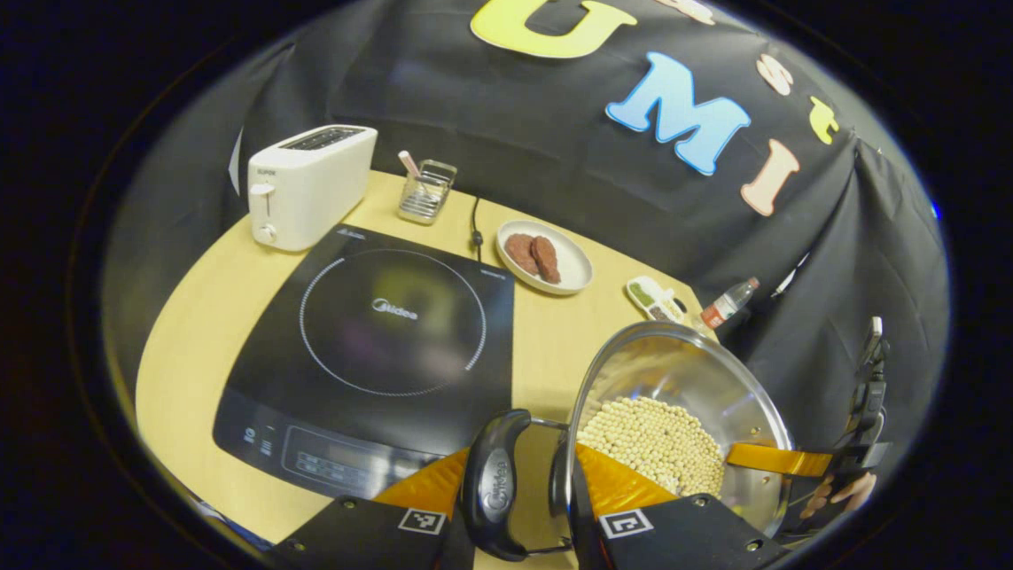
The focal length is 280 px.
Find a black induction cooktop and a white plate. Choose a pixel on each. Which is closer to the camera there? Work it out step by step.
Black induction cooktop: pixel (369, 386), depth ≈ 21.4 cm
White plate: pixel (573, 263), depth ≈ 59.0 cm
Compare the depths: 21.4 < 59.0
Closer to the camera: black induction cooktop
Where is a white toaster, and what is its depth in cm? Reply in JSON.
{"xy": [309, 173], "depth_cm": 22.9}
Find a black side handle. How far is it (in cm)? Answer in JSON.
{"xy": [487, 498], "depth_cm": 7.6}
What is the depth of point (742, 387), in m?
0.23
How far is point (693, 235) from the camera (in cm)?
75.8
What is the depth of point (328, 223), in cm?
34.3
